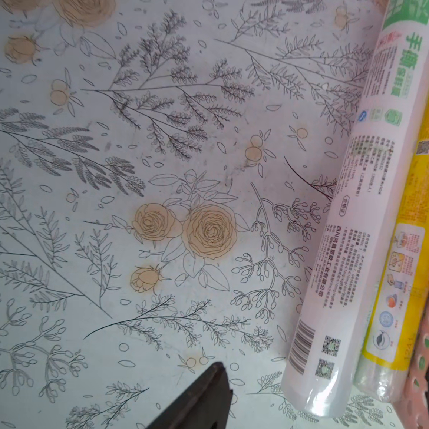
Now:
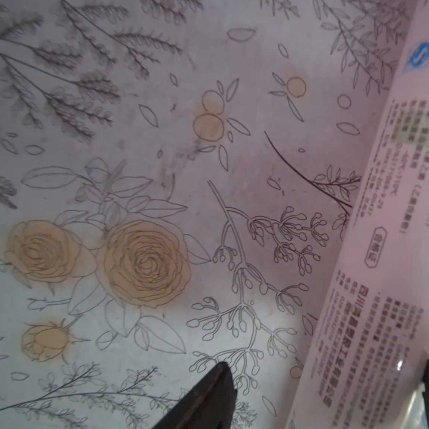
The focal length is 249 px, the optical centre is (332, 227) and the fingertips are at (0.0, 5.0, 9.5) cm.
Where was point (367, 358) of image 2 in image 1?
[341, 263]
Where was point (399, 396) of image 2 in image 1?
[360, 284]
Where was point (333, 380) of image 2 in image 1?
[324, 280]
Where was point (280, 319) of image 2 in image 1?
[290, 270]
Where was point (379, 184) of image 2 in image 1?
[345, 175]
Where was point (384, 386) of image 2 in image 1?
[351, 278]
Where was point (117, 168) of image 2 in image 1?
[201, 175]
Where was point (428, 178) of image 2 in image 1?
[367, 169]
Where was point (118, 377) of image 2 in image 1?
[185, 306]
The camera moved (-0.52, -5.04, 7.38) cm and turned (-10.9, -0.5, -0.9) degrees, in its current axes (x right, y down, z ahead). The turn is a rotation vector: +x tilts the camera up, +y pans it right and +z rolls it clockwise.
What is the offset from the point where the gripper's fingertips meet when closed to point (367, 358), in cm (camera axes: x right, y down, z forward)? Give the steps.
Same point in image 1: (341, 263)
Lens distortion: small
With the camera's turn undone = (341, 263) rotated by (10.9, 0.5, 0.9) degrees = (343, 216)
Disparity in y = 216 - 358 = -142 px
Pixels from centre = 216 - 227 = -11 px
Depth = (focal length * move down - pixels from centre * move ahead) / disparity = (249 * (-5.04) - (-11) * 7.38) / (-142) = (-1254.96 - (-81.18)) / (-142) = -1173.78 / (-142) = 8.3 cm
Right of the camera ≈ 1.2 cm
Down from the camera ≈ 4.0 cm
From the fingertips = (right, down, depth) - fingertips = (1.2, 4.0, 8.3) - (0.0, 5.0, 9.5) = (1.2, -1.0, -1.2) cm
Between the fingers? maybe
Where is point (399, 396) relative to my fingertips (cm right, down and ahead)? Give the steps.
Same point in image 1: (360, 284)
Lens distortion: small
With the camera's turn undone = (360, 284) rotated by (10.9, 0.5, 0.9) degrees = (361, 236)
Disparity in y = 236 - 396 = -160 px
Pixels from centre = 236 - 227 = 9 px
Depth = (focal length * move down - pixels from centre * move ahead) / disparity = (249 * (-5.04) - 9 * 7.38) / (-160) = (-1254.96 - 66.42) / (-160) = -1321.38 / (-160) = 8.3 cm
Right of the camera ≈ 2.2 cm
Down from the camera ≈ 5.3 cm
From the fingertips = (right, down, depth) - fingertips = (2.2, 5.3, 8.3) - (0.0, 5.0, 9.5) = (2.2, 0.3, -1.2) cm
Between the fingers? maybe
